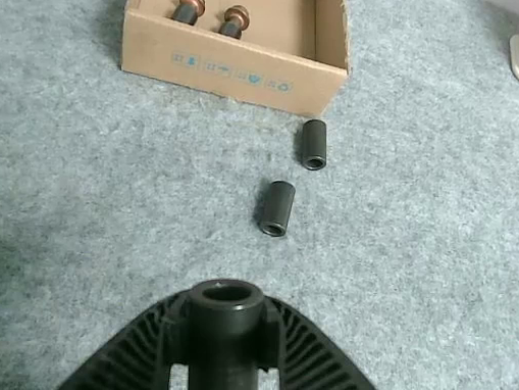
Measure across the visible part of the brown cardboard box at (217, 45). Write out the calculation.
Actual size ≈ 15.8 cm
Edges: (121, 45), (348, 45)
Apparent size = 348 - 121 = 227 px
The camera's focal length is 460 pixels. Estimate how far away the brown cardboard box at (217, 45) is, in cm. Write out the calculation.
Depth = focal length × actual size / apparent size = 460 × 15.8 / 227 = 32.0 cm
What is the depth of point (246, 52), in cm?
29.9
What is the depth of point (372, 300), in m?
0.31
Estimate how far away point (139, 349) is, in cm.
9.9
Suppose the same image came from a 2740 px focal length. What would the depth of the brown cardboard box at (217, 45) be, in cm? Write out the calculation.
Depth = focal length × actual size / apparent size = 2740 × 15.8 / 227 = 190.7 cm
